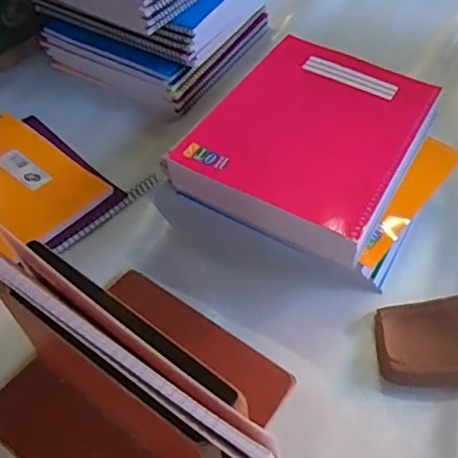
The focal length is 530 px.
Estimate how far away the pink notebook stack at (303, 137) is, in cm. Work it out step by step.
Endpoints: (185, 135), (378, 225)
True span: about 22.7 cm
Span in pixels = sqrt((378 - 185)^2 + (225 - 135)^2) = 213 px
Depth = focal length * true span / span in pixels = 530 * 22.7 / 213 = 56.5 cm
